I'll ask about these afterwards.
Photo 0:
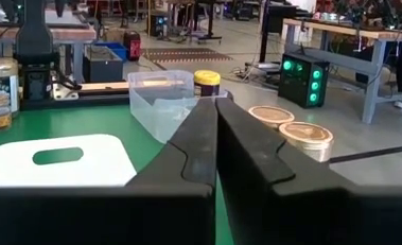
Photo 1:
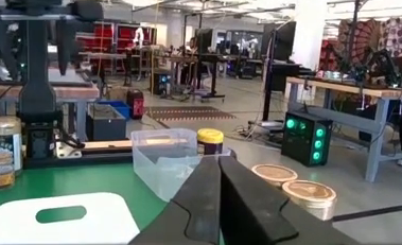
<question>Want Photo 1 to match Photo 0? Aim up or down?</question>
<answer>Down</answer>
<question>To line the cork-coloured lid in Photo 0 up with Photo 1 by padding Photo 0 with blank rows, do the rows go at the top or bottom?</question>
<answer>Top</answer>
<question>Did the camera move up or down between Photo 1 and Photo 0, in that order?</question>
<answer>Down</answer>
